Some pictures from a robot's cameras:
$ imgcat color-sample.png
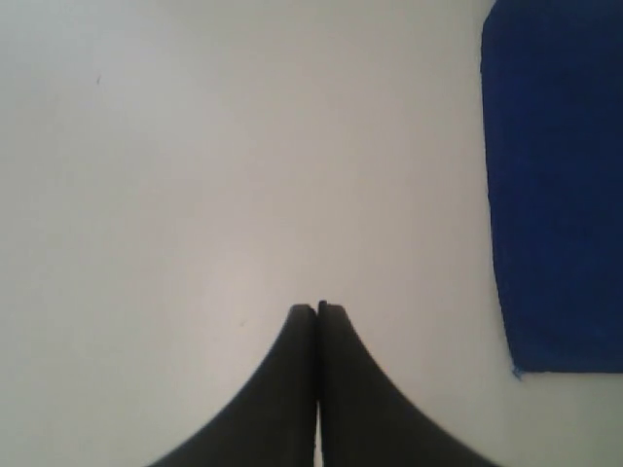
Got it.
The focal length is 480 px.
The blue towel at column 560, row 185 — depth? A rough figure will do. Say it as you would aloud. Thirty-three centimetres
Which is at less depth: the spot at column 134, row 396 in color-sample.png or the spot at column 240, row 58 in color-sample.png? The spot at column 134, row 396 in color-sample.png
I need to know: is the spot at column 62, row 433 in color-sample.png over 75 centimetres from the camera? Nope
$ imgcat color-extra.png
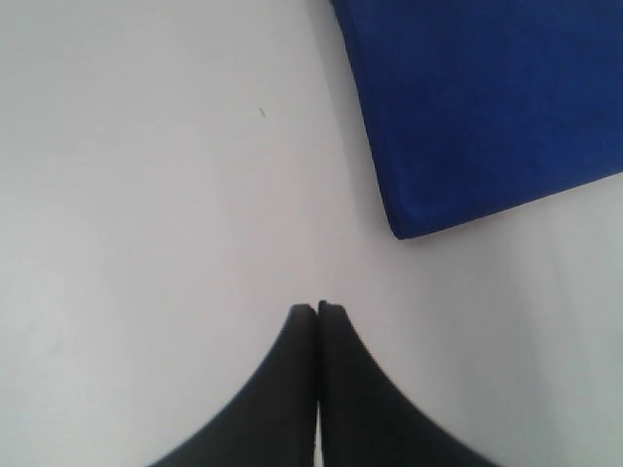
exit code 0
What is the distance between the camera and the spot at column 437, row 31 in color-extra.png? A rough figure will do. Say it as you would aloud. Twenty-nine centimetres
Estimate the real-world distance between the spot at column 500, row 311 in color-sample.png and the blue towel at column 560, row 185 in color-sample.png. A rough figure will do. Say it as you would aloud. Ten centimetres
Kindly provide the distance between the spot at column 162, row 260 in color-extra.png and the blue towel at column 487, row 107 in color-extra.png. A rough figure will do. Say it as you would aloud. Twenty-one centimetres
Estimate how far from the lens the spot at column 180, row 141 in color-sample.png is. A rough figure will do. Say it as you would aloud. Forty-one centimetres
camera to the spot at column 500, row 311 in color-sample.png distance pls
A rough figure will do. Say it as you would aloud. Thirty-two centimetres
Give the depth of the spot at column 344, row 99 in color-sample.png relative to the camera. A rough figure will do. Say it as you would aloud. Thirty-nine centimetres
